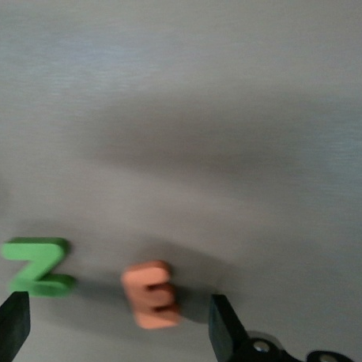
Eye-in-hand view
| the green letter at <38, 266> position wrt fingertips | Left 3.8 cm, then up 2.8 cm, then back 1.4 cm. |
